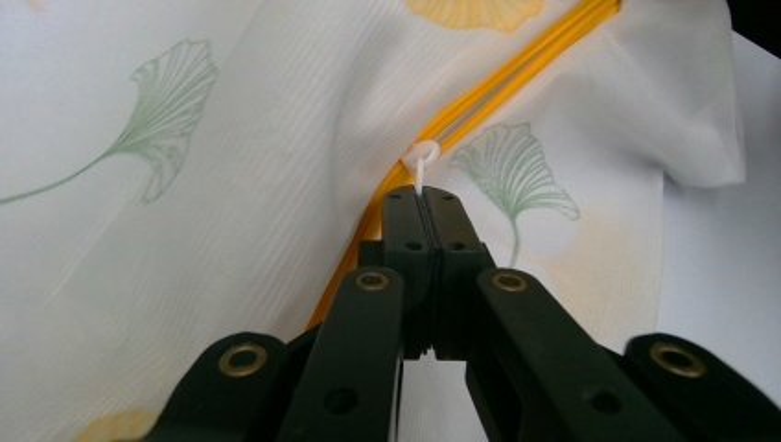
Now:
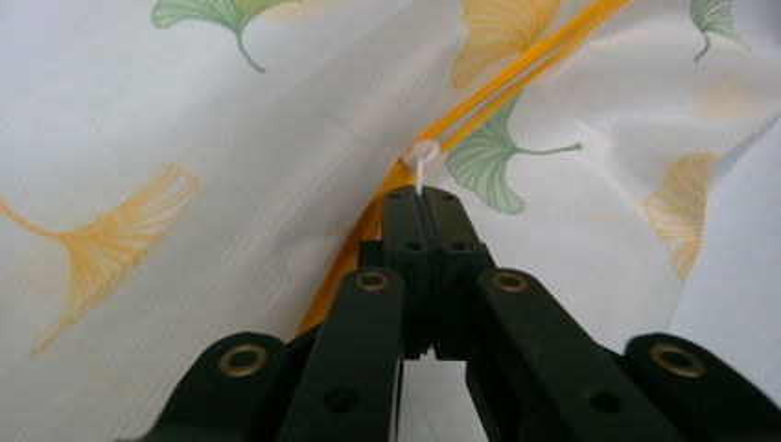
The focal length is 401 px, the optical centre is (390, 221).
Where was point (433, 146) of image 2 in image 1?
moved
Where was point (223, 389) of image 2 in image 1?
on the gripper
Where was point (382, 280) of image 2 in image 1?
on the gripper
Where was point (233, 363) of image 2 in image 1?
on the gripper
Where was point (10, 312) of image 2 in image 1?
out of view
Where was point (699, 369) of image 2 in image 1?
on the gripper
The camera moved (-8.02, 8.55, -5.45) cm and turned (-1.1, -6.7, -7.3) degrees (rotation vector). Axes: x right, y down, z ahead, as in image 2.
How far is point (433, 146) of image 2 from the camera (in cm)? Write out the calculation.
Same point in image 1: it moved, so can't triangulate
Estimated depth: about 12.8 cm
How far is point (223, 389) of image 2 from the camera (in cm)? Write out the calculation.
Same point in image 1: it moves with the camera, so can't triangulate
Estimated depth: about 5.3 cm
